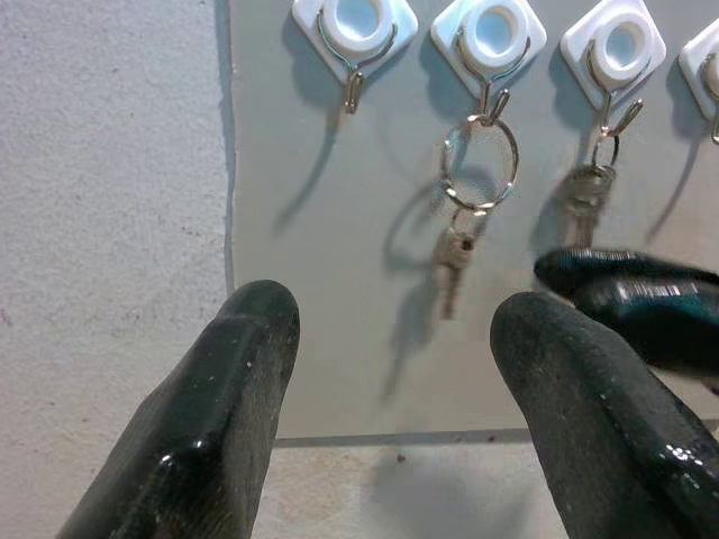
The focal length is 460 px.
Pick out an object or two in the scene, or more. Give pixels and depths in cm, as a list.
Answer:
- small key (454,262): 23.5 cm

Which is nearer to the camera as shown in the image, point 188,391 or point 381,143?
point 188,391

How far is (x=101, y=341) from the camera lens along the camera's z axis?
221mm

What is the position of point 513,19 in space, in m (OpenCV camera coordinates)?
(0.067, -0.112, 0.203)

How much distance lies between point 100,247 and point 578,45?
0.242 metres

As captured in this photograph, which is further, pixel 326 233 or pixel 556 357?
pixel 326 233

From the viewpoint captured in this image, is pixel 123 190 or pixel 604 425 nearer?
pixel 604 425

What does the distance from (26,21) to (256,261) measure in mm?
135

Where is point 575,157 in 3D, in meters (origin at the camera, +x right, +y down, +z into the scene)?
(0.107, -0.056, 0.230)

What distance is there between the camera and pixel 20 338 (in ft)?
0.702

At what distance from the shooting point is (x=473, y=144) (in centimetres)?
22.1

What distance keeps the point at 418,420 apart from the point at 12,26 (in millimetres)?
265

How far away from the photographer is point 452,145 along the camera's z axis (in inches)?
8.63

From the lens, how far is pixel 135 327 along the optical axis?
22.2 cm

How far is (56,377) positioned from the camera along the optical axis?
0.727ft

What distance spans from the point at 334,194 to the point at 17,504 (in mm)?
229

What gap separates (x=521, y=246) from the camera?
238mm

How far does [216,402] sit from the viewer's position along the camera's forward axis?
0.200 feet
